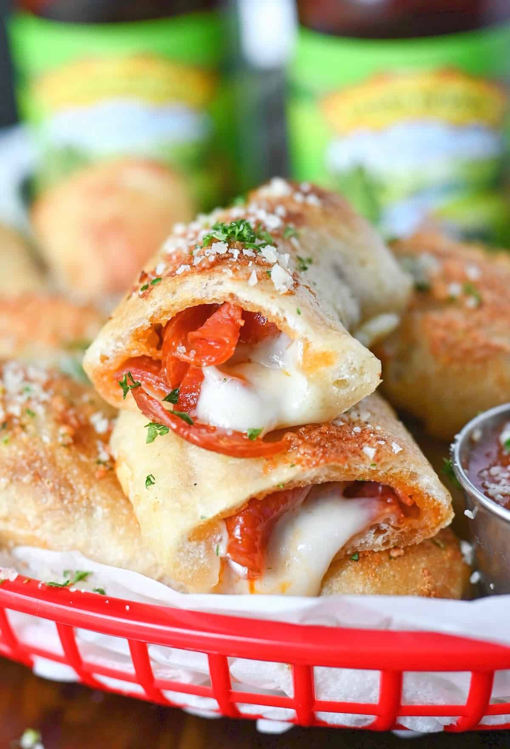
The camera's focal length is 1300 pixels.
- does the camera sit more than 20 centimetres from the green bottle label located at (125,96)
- yes
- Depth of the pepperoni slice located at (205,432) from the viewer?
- Depth: 22.3 centimetres.
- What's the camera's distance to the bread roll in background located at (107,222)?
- I'd say 37.4 centimetres.
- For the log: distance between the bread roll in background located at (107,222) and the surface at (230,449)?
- approx 16.7 centimetres
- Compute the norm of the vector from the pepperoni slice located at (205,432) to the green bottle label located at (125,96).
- That's roughly 19.9 centimetres.
